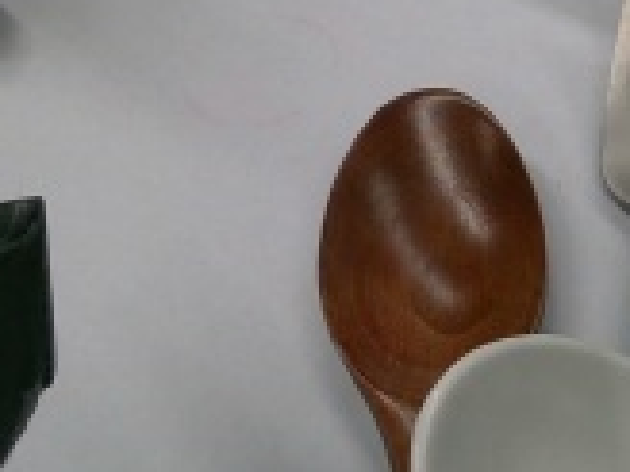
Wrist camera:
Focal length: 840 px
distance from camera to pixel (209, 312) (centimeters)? 16.3
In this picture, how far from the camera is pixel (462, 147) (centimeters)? 15.5
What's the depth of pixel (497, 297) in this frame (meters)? 0.143
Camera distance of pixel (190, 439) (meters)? 0.149
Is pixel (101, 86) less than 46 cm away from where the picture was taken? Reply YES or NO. YES
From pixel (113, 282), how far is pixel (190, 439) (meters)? 0.040
